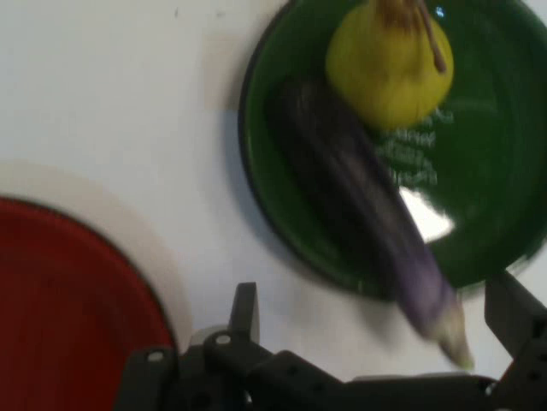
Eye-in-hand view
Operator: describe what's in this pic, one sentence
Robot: A yellow pear and a purple eggplant rest on a green plate on a white surface, with part of a red plate at the left and black gripper fingers along the bottom.
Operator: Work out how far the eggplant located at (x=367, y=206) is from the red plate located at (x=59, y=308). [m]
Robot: Best guess: 0.20 m.
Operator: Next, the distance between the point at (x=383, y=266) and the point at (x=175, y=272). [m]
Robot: About 0.13 m.
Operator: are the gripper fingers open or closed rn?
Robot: Open
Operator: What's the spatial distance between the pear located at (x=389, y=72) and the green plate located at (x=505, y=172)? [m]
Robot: Around 0.12 m.
